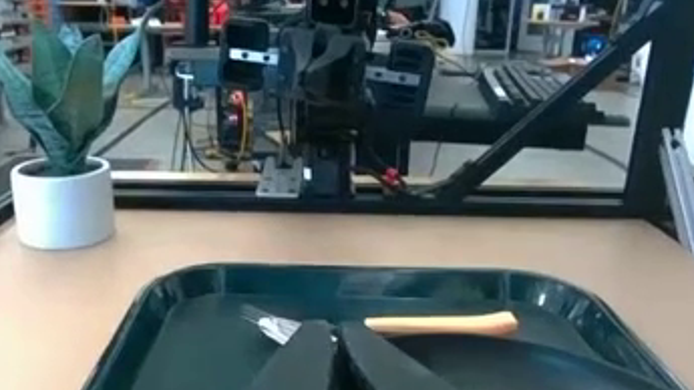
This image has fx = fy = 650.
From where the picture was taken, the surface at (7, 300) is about 20 inches away.
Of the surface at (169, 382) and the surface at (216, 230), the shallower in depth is the surface at (169, 382).
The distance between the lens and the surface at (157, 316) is 19 inches.
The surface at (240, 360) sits 18 inches from the camera.
